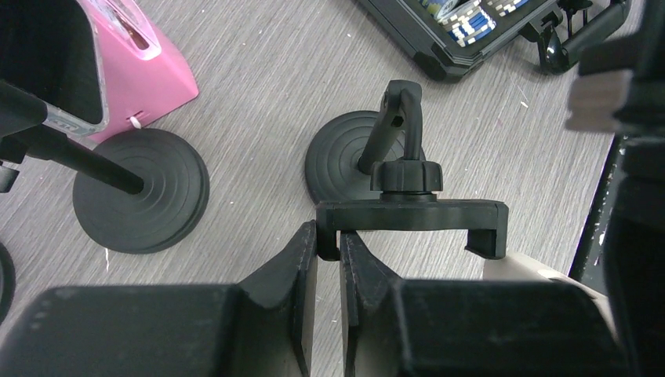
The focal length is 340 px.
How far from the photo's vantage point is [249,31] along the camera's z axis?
0.348m

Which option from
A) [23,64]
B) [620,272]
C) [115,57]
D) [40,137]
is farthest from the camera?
[115,57]

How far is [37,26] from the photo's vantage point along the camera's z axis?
13.6 centimetres

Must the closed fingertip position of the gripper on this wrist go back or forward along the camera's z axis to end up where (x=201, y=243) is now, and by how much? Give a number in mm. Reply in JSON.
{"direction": "forward", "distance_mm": 148}

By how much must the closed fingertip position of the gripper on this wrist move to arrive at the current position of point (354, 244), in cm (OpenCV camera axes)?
(1.0, 0.0, -3.5)

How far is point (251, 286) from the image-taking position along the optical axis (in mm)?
80

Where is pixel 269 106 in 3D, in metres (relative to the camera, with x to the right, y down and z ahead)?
(-0.062, -0.081, 0.330)

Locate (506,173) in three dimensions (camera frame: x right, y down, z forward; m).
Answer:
(0.170, -0.015, 0.329)

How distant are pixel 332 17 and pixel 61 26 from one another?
0.863ft

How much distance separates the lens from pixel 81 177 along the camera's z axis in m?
0.288

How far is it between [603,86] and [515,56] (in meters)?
0.385

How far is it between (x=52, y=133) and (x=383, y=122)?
7.09 inches

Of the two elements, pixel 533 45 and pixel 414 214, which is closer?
pixel 414 214

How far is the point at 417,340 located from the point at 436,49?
31.7 cm

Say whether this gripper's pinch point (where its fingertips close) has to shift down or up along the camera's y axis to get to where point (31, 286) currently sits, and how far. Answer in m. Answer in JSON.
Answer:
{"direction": "down", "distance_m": 0.063}

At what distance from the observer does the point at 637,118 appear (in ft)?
0.120

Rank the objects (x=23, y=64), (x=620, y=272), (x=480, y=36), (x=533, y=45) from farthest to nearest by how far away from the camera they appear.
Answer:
(x=533, y=45), (x=480, y=36), (x=23, y=64), (x=620, y=272)

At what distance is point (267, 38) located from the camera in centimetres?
34.7

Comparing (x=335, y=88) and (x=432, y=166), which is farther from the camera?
(x=335, y=88)

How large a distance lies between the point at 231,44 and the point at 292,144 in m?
0.125

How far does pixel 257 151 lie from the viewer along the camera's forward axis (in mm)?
319

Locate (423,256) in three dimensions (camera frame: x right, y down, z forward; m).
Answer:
(0.083, 0.061, 0.307)

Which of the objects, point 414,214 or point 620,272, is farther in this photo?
point 414,214

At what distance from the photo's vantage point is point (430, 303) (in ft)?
0.108

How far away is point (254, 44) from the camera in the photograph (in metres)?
0.345

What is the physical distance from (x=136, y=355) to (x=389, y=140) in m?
0.196

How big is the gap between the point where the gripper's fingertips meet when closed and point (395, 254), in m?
0.172
